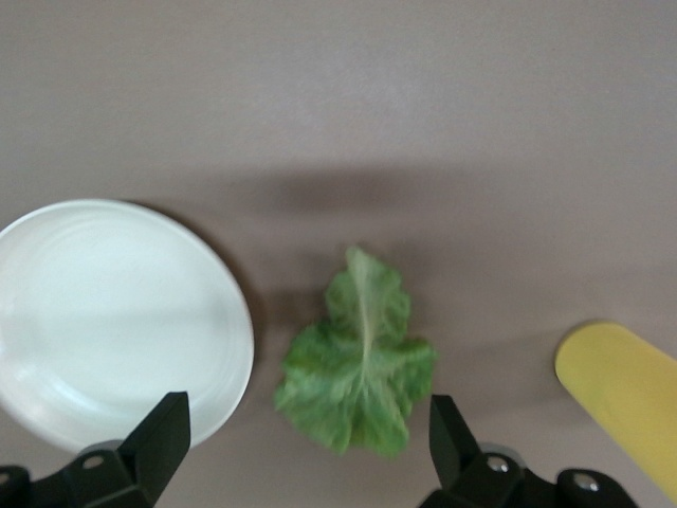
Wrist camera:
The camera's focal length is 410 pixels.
Q: After turning the image a quarter turn counterclockwise, would the yellow bottle at (624, 380) sit above or below the leaf?
A: Above.
Q: Suppose a hand passes sideways just in front of the lens, blocking the leaf later than the yellow bottle at (624, 380). From which side, left or right, did it enter?
A: Right.
